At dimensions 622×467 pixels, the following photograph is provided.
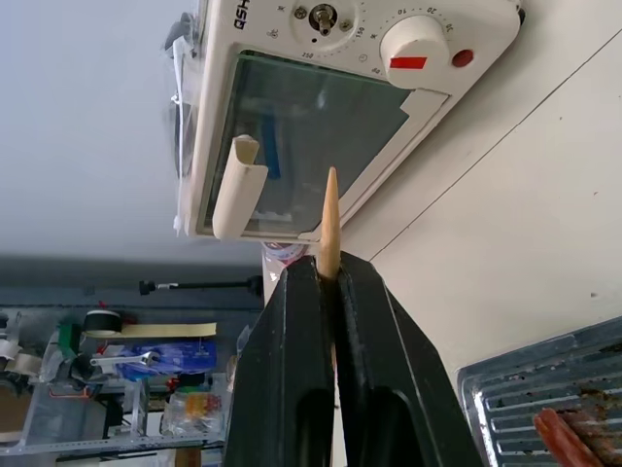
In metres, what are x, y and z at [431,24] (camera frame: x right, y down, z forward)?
(0.069, -0.115, 0.208)

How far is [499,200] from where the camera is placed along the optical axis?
26.9 cm

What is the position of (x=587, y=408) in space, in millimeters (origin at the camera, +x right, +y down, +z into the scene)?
(140, 86, 187)

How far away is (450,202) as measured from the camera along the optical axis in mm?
322

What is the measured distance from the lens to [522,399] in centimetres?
22.1

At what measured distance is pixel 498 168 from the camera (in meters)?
0.273

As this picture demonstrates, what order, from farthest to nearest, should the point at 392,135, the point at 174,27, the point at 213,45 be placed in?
the point at 174,27, the point at 392,135, the point at 213,45

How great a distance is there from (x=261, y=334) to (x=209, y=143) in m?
0.246

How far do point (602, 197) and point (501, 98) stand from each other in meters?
0.109

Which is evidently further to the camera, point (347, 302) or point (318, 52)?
point (318, 52)

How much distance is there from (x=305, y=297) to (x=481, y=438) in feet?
0.784

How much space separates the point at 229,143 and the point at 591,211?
0.775ft

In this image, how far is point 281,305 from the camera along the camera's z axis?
0.070 meters

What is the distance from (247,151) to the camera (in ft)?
0.871

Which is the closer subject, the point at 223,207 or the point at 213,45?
the point at 213,45

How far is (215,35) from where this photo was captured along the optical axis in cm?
21.2

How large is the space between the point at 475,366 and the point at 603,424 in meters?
0.076

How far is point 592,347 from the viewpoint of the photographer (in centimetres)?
18.6

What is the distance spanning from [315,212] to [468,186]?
168 mm

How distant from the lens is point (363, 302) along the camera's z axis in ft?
0.231

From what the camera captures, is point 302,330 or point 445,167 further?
point 445,167

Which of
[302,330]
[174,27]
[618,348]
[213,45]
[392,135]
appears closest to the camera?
[302,330]

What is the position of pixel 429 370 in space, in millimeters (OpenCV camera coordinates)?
(20, 22, 61)
